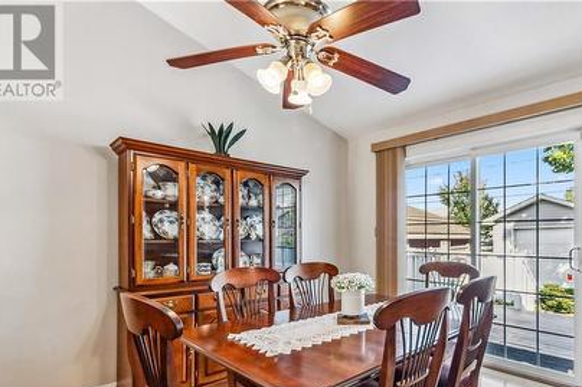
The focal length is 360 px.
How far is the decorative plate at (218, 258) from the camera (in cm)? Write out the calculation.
Edges: (218, 248), (218, 272)
Physical size ≈ 18.6 cm
Size in pixels = 272 - 248 = 24 px
Distance = focal length × physical size / size in pixels = 360 × 18.6 / 24 = 279.0 cm
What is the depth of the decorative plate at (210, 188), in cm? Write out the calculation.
Edges: (210, 173), (210, 204)
Physical size ≈ 24.5 cm
Size in pixels = 204 - 173 = 31 px
Distance = focal length × physical size / size in pixels = 360 × 24.5 / 31 = 284.5 cm
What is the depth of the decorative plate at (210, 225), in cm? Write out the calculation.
Edges: (207, 209), (207, 240)
Physical size ≈ 25.0 cm
Size in pixels = 240 - 209 = 31 px
Distance = focal length × physical size / size in pixels = 360 × 25.0 / 31 = 290.3 cm
